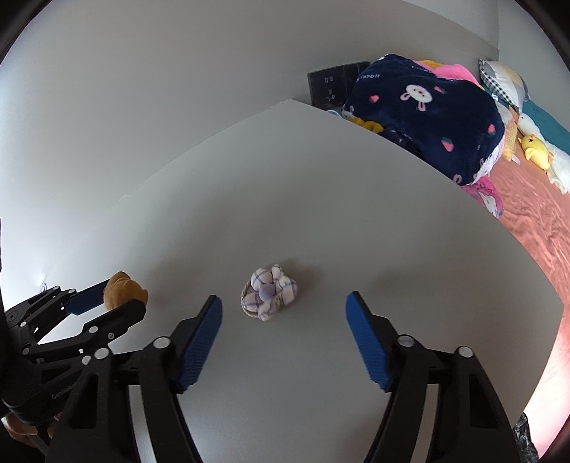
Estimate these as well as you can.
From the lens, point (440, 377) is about 2 in away.
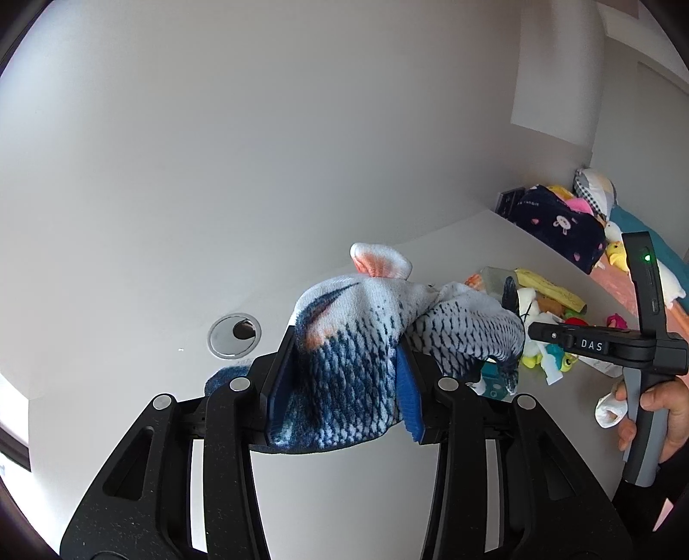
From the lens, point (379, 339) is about 4 in away.
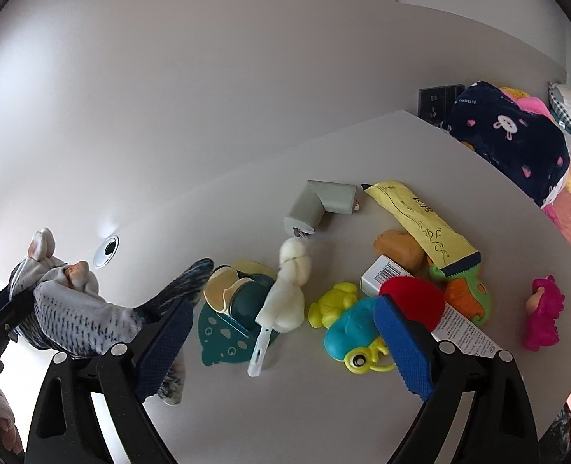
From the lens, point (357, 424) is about 4 in away.
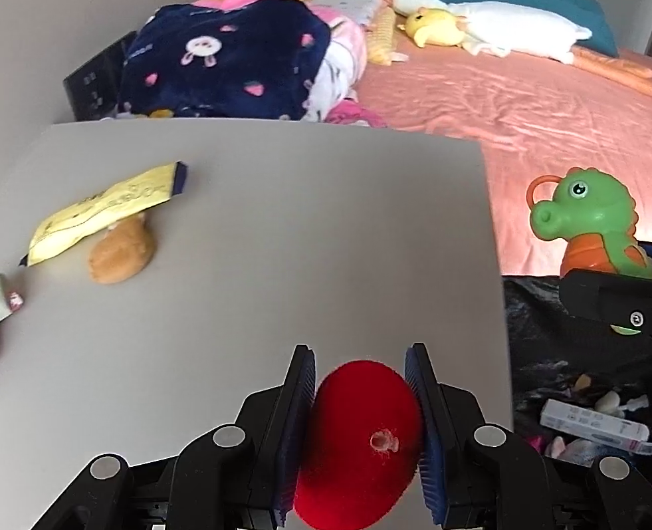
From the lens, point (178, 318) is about 9 in away.
